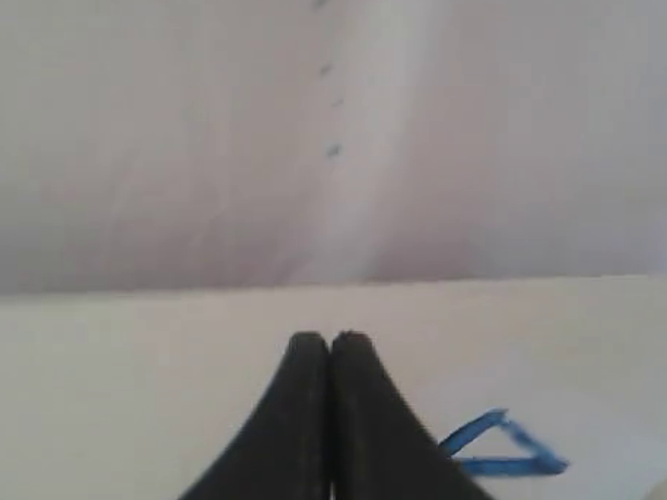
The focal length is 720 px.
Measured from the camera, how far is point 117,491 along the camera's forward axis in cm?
53.6

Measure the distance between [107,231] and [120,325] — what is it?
0.362 ft

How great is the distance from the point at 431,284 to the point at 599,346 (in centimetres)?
19.8

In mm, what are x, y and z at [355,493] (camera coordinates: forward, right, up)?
(77, 2, -25)

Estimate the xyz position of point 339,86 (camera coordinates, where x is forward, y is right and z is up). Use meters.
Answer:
(0.758, 0.006, 0.175)

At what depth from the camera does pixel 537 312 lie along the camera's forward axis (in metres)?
0.837

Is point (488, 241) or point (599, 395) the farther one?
point (488, 241)

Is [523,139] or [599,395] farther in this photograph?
[523,139]

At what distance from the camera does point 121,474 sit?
551 mm

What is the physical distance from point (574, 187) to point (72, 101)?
1.980ft

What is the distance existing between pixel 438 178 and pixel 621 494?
15.77 inches

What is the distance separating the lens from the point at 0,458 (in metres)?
0.557

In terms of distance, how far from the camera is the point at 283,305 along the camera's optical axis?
80.6 centimetres

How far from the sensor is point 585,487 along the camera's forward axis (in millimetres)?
582

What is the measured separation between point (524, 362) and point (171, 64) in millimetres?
461

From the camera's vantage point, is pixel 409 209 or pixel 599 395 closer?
pixel 599 395

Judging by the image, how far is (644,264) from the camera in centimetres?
99.7

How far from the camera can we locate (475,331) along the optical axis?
30.84 inches

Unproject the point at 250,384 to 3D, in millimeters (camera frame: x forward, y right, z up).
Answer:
(668, -76, -122)

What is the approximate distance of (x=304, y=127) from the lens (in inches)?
30.47

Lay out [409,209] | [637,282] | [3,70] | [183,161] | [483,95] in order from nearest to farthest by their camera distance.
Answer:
[3,70] < [183,161] < [483,95] < [409,209] < [637,282]

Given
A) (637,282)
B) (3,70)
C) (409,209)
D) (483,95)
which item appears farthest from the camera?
(637,282)

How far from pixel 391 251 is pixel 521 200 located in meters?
0.174
